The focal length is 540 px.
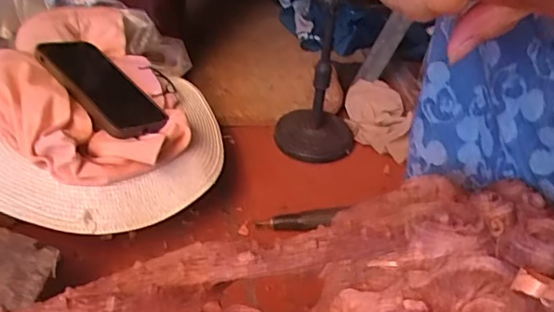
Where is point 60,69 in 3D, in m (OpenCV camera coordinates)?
(-0.228, -0.091, 0.556)

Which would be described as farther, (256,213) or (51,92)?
(256,213)

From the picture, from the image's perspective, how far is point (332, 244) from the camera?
10.15 inches

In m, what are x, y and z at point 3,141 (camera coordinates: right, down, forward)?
(-0.277, -0.015, 0.534)

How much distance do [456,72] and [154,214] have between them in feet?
1.007

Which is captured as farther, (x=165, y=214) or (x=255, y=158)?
(x=255, y=158)

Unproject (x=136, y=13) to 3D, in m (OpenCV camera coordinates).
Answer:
(-0.185, -0.188, 0.701)

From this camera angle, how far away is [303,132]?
0.743 metres

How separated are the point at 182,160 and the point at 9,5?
0.346 meters

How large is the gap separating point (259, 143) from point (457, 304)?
512 millimetres

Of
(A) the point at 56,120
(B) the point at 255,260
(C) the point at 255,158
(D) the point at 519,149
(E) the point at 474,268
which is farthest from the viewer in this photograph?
(C) the point at 255,158

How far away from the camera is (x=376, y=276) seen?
0.923 ft

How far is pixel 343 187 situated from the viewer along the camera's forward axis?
0.706 m

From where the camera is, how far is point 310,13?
43.48 inches

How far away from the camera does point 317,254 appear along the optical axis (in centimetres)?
25.3

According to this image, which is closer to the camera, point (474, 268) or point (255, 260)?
point (255, 260)

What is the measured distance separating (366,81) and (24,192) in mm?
513

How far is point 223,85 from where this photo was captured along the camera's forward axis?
33.52 inches

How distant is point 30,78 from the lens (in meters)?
0.538

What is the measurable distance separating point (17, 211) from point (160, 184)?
0.449 feet

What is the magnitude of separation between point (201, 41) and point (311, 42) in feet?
1.242

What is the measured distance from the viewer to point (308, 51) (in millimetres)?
994

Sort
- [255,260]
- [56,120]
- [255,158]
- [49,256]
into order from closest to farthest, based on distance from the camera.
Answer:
[255,260] → [49,256] → [56,120] → [255,158]
